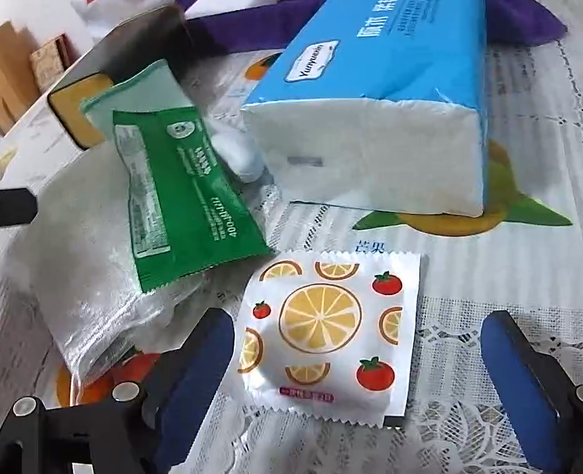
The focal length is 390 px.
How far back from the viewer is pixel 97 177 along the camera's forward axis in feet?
0.570

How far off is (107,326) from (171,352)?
0.214ft

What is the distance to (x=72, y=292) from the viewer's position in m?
0.144

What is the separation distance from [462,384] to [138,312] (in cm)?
11.8

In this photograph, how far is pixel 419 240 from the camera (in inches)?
5.58

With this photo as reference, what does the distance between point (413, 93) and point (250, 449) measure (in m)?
0.128

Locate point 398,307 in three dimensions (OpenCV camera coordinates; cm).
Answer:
(3.7, 2.5, 12.8)

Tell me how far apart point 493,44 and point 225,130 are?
185 mm

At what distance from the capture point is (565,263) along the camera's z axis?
0.114 meters

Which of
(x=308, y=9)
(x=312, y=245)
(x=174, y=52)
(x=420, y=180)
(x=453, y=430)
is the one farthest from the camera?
(x=174, y=52)

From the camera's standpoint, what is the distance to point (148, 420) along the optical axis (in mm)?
70

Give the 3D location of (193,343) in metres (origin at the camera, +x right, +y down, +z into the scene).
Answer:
(-0.026, 0.027, 0.095)

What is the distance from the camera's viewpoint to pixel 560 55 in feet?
0.603

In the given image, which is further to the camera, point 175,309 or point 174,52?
point 174,52

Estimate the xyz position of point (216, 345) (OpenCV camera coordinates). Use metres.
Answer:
(-0.021, 0.030, 0.103)

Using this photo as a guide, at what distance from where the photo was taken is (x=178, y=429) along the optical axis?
0.075 meters

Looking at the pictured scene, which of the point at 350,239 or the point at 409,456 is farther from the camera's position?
the point at 350,239

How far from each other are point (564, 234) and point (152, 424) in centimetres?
14.8

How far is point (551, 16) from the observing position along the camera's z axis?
0.193m

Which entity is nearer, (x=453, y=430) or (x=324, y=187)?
(x=453, y=430)

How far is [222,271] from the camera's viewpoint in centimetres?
16.3

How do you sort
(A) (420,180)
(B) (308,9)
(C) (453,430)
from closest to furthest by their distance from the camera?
(C) (453,430) → (A) (420,180) → (B) (308,9)

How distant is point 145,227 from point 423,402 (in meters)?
0.122
